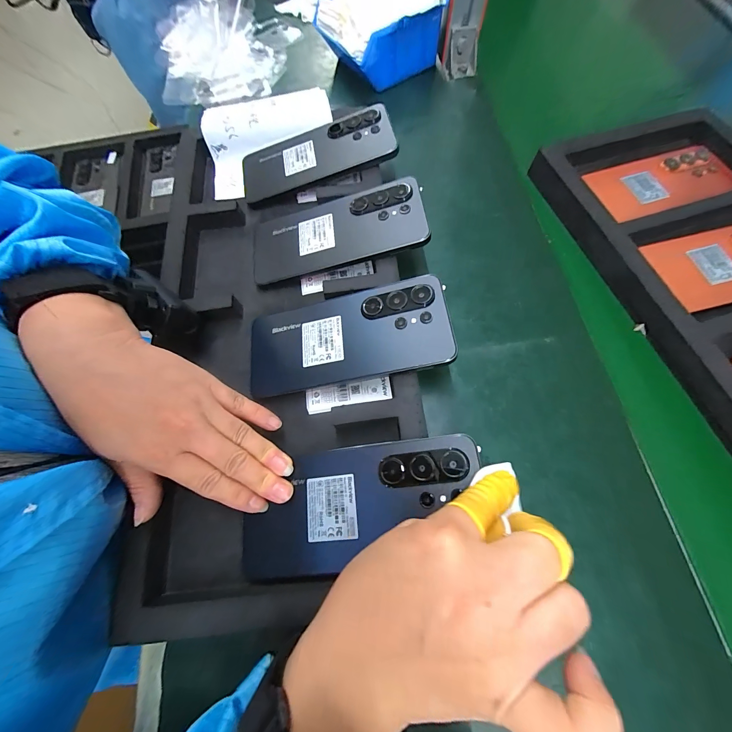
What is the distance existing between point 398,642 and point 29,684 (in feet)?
0.556

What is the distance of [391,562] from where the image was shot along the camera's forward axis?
138 millimetres

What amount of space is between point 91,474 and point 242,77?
53.6 cm

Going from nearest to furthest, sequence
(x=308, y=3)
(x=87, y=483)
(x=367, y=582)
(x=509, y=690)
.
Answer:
1. (x=509, y=690)
2. (x=367, y=582)
3. (x=87, y=483)
4. (x=308, y=3)

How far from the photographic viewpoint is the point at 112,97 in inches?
31.72

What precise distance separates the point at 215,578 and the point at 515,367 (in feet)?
0.925

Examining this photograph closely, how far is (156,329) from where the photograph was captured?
0.243 metres

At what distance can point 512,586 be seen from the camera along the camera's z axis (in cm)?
12.2

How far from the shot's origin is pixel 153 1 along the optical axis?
63.7 centimetres

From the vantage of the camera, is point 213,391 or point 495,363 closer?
point 213,391

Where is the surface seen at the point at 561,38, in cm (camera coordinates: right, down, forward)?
(49.8, -83.6, 79.7)

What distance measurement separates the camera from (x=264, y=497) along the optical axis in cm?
21.8

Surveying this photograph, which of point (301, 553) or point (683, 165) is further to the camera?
point (683, 165)

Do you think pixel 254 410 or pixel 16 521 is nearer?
pixel 16 521

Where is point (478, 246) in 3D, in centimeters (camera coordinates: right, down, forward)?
(11.2, -11.9, 31.1)

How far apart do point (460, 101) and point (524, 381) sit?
0.371m

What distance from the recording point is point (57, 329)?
0.588ft

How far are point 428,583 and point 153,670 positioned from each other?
22.7cm

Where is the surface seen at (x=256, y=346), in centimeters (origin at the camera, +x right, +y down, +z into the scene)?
(-9.7, -1.8, 27.7)

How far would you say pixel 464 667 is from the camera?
4.62 inches

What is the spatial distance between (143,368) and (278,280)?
0.471 ft

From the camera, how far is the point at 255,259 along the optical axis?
0.309 meters

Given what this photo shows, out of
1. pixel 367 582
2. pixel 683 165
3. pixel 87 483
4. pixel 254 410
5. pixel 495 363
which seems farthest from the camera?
pixel 683 165
